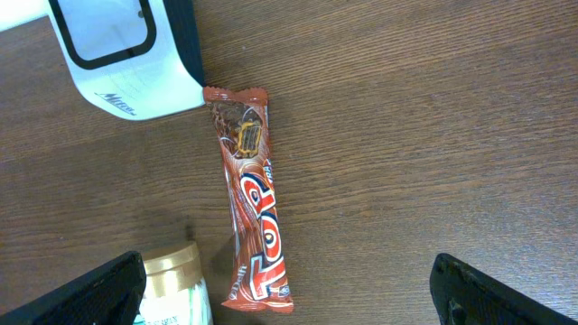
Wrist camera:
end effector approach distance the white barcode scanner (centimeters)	15.1
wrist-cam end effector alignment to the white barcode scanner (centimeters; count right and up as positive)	-11.4, 6.4
